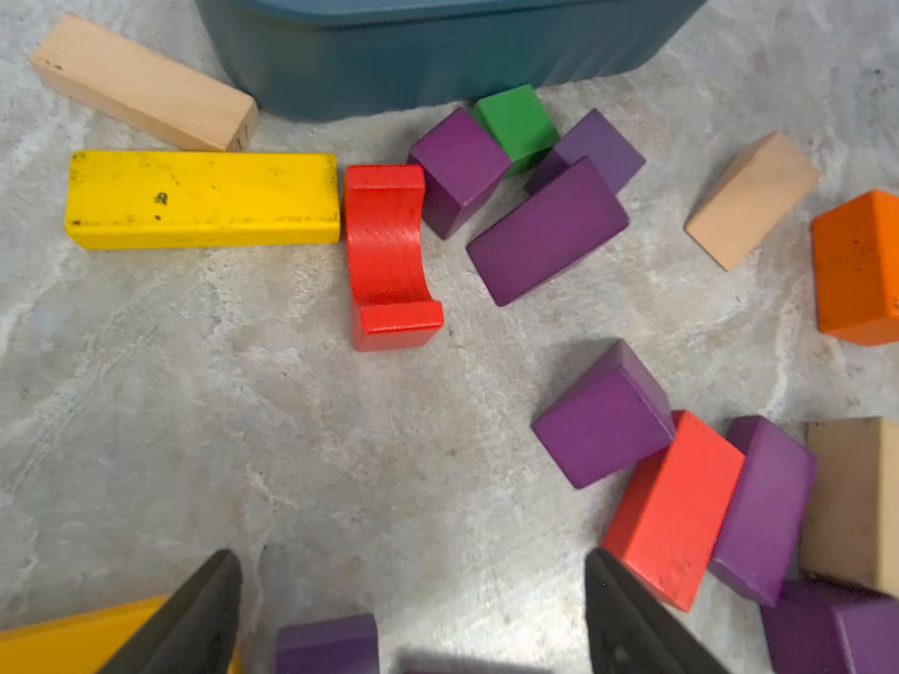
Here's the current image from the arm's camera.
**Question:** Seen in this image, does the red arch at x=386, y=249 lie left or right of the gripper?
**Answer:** left

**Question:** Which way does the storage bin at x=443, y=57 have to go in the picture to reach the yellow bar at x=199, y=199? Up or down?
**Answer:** down

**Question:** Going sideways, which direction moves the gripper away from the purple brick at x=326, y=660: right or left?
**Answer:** right

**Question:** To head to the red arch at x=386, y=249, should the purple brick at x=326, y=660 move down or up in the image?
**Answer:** up

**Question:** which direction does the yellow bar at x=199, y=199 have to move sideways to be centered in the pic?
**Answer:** right

